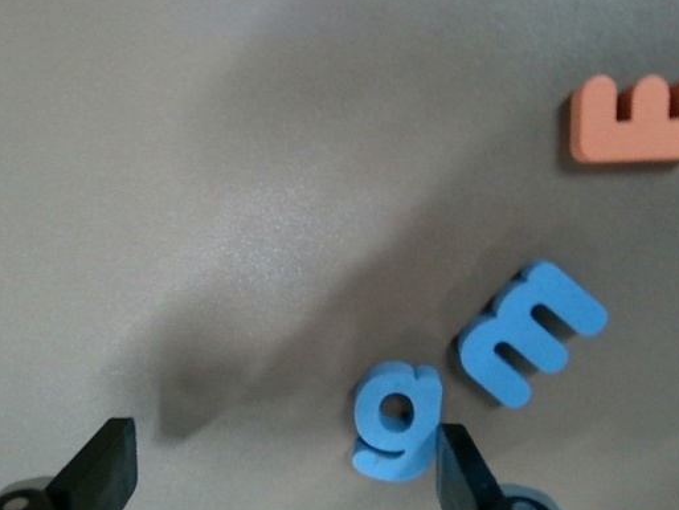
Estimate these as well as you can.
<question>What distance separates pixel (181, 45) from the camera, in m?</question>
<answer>0.141 m</answer>
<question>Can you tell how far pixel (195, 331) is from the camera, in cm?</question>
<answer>15.3 cm</answer>
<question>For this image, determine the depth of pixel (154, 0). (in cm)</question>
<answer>14.0 cm</answer>
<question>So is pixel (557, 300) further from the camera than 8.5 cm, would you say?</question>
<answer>Yes</answer>
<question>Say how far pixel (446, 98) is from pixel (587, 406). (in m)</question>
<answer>0.094 m</answer>
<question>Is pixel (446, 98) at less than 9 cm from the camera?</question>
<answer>No</answer>
